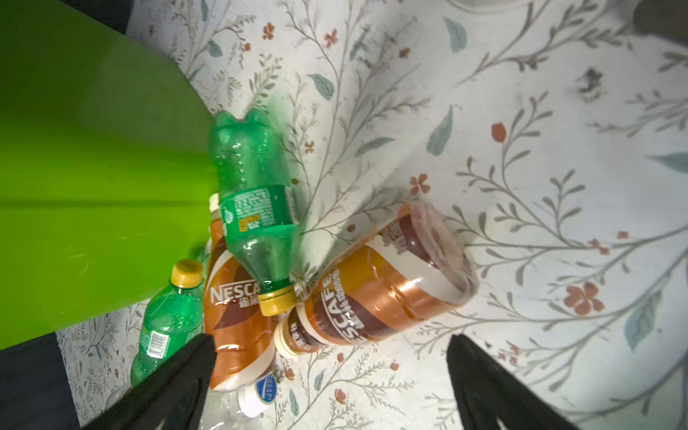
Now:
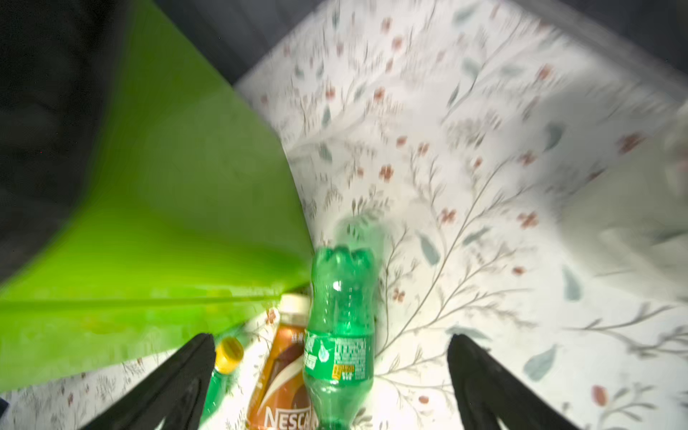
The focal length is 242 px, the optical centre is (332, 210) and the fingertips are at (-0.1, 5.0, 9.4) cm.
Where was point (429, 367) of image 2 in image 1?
[349, 196]
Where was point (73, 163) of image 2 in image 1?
out of view
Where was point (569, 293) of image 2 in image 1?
[455, 44]
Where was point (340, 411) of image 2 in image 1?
[264, 265]
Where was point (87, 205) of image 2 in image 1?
out of view
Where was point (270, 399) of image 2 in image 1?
[212, 281]
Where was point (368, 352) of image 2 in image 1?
[276, 200]
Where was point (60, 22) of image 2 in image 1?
out of view
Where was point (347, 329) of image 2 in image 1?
[243, 185]
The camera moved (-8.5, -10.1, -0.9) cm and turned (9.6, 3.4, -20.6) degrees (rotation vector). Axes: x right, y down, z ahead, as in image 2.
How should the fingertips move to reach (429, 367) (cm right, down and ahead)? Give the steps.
Match in image 1: (349, 196)
Lens distortion: small, but non-square pixels can throw off triangulation
Depth ≈ 20.8 cm
Right of the camera ≈ 8.5 cm
Down from the camera ≈ 12.7 cm
From the fingertips = (right, down, depth) - fingertips = (8.5, 12.7, 20.8) - (-0.1, 5.0, 9.4) = (8.6, 7.7, 11.4) cm
Would the fingertips close on that exact spot? no
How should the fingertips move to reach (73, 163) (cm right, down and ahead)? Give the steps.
Match in image 1: out of view, so can't triangulate
Depth ≈ 9.0 cm
Right of the camera = (x - centre x) × depth / focal length = (73 - 332) × 9.0 / 242 = -9.6 cm
Down from the camera = (y - centre y) × depth / focal length = (163 - 210) × 9.0 / 242 = -1.7 cm
From the fingertips = (right, down, depth) - fingertips = (-9.6, -1.7, 9.0) - (-0.1, 5.0, 9.4) = (-9.5, -6.7, -0.4) cm
Would the fingertips close on that exact spot? no
